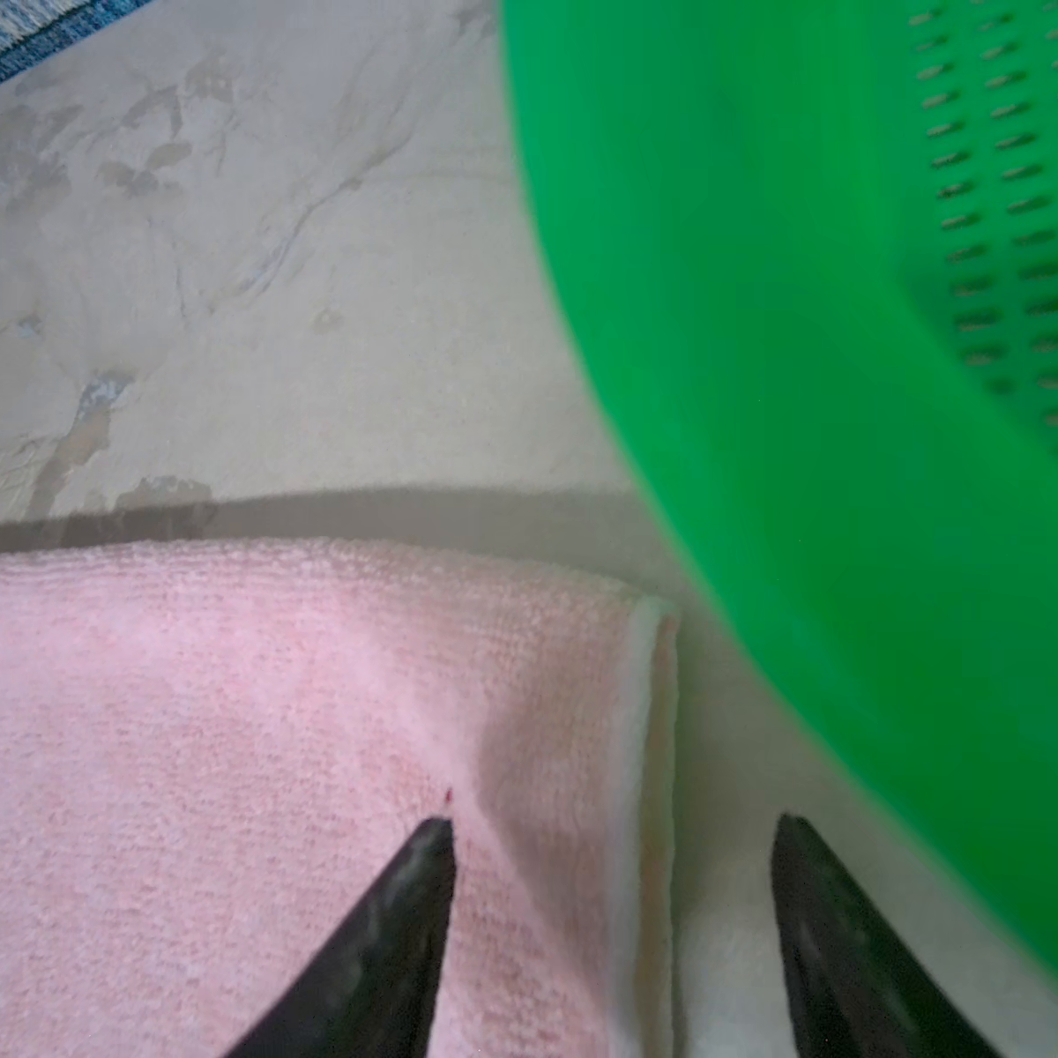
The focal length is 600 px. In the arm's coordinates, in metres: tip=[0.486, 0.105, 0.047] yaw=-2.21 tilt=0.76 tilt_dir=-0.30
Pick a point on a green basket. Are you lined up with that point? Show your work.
Green basket: at (1014, 288)
Spot straight below the gripper: (628, 840)
Gap right in the picture: about 0.074 m
Gap up in the picture: about 0.091 m
Picture right, in the arm's axes = (cos(yaw), sin(yaw)) = (cos(-2.21), sin(-2.21)) = (-0.597, -0.803)
Picture up, in the arm's axes = (-sin(yaw), cos(yaw)) = (0.803, -0.597)
Move = gap right * picture right + gap up * picture up = 0.074 * (-0.597, -0.803) + 0.091 * (0.803, -0.597) = (0.029, -0.114) m
New position = tip + move = (0.486, 0.105) + (0.029, -0.114) = (0.515, -0.009) m
Distance to move = sqrt(0.029^2 + (-0.114)^2) = 0.118 m
Lined up (within 0.02 m)? 0.118 >= 0.02, so no
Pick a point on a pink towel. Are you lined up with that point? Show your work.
Pink towel: at (115, 758)
Spot straight below the gripper: (628, 840)
Gap right in the picture: about -0.146 m
Gap up in the picture: about 0.006 m
Picture right, in the arm's axes = (cos(yaw), sin(yaw)) = (cos(-2.21), sin(-2.21)) = (-0.597, -0.803)
Picture up, in the arm's axes = (-sin(yaw), cos(yaw)) = (0.803, -0.597)
Move = gap right * picture right + gap up * picture up = -0.146 * (-0.597, -0.803) + 0.006 * (0.803, -0.597) = (0.092, 0.114) m
New position = tip + move = (0.486, 0.105) + (0.092, 0.114) = (0.578, 0.219) m
Distance to move = sqrt(0.092^2 + 0.114^2) = 0.146 m
Lined up (within 0.02 m)? 0.146 >= 0.02, so no
